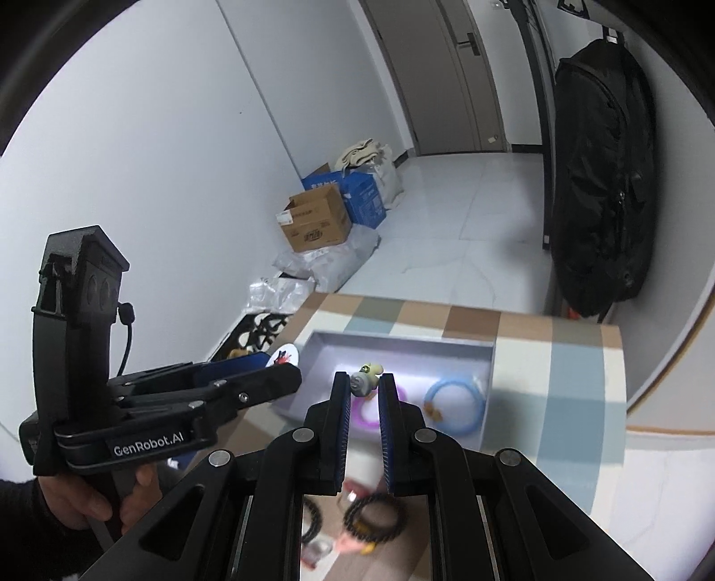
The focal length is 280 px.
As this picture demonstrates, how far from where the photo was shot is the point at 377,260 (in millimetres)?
1221

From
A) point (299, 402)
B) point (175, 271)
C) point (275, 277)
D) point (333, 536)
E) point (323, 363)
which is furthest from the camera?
point (275, 277)

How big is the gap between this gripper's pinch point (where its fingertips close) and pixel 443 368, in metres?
0.142

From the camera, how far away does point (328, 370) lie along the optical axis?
30.9 centimetres

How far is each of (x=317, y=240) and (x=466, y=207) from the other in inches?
31.75

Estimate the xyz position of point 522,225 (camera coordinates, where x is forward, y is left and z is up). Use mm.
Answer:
(1086, -729, 397)

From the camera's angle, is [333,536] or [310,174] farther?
[310,174]

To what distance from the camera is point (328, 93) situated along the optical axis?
1.309m

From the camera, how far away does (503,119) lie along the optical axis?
162.2cm

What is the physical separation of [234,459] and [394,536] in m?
0.187

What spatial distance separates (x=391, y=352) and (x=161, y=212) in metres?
0.986

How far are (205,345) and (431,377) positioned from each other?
3.385 feet

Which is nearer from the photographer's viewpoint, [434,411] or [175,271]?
[434,411]

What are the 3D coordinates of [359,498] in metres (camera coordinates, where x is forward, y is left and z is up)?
(0.194, 0.005, -0.159)

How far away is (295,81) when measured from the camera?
108.2 centimetres

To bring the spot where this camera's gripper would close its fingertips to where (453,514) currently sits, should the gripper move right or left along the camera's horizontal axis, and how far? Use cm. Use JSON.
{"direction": "right", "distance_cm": 1.9}

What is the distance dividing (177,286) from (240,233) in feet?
1.170

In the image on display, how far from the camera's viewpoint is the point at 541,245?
3.135 feet

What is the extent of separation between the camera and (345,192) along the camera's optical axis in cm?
122.4

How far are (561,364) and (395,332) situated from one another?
199mm

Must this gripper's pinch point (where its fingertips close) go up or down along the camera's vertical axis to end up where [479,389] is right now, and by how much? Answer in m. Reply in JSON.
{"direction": "down", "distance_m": 0.036}

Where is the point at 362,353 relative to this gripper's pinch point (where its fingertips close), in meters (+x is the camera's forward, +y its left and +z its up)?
(0.156, 0.004, -0.008)

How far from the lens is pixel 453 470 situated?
0.061 meters

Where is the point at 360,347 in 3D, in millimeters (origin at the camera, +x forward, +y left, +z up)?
(277, 5, -38)

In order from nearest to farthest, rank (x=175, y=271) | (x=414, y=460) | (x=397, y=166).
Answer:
(x=414, y=460) < (x=175, y=271) < (x=397, y=166)

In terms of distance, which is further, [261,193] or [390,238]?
[390,238]

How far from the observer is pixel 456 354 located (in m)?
0.230
